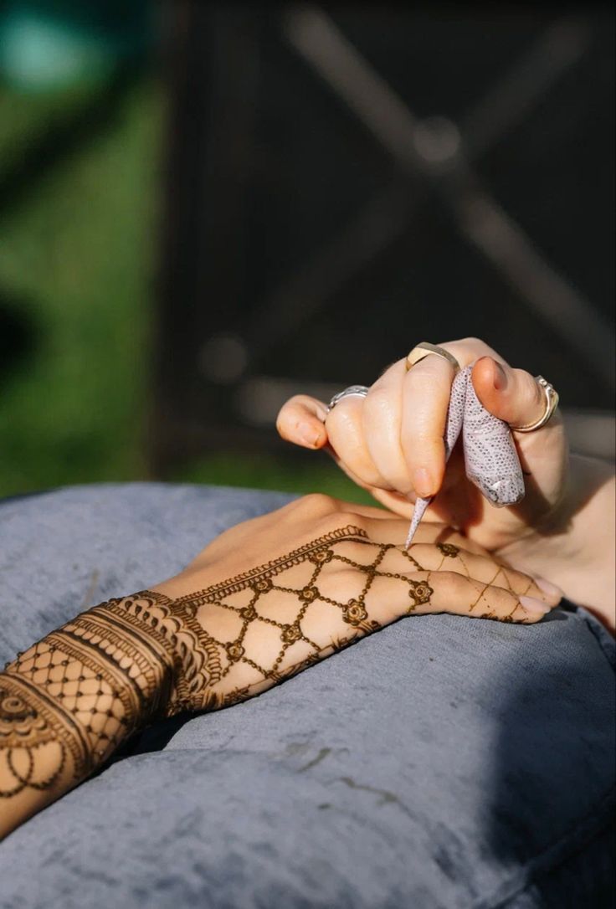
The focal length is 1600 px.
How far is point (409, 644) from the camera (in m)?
0.590
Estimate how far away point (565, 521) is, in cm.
68.2
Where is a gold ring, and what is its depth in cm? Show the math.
Position in the image: (548, 406)
Edge pixels: (529, 432), (552, 386)
Apparent size = √((552 − 529)² + (432 − 386)²) = 51 px
Actual size ≈ 2.0 cm
Depth = focal length × actual size ÷ apparent size = 1600 × 2.0 ÷ 51 = 62.7 cm
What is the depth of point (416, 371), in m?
0.597
